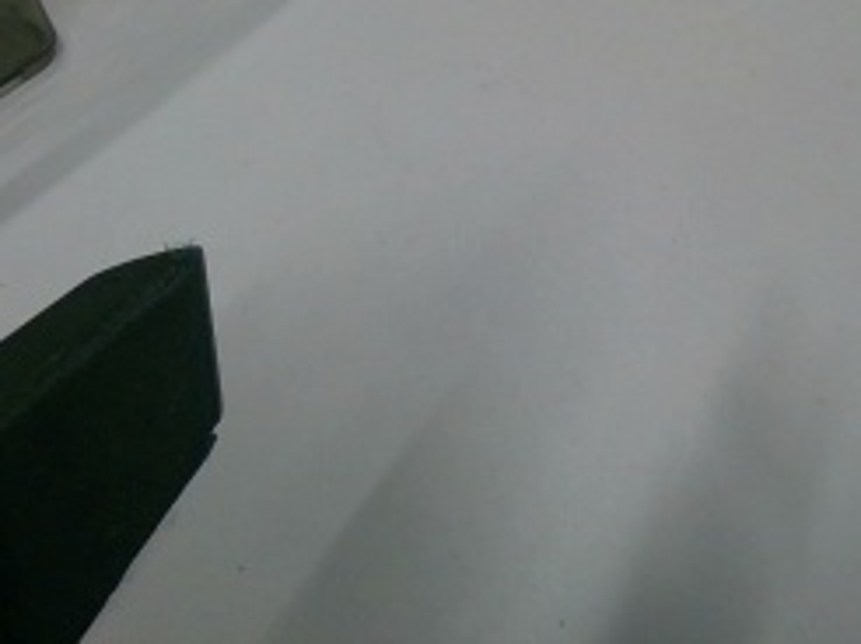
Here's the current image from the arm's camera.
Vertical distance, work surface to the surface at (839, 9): 0 millimeters
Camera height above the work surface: 129 millimeters
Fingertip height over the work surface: 35 millimeters
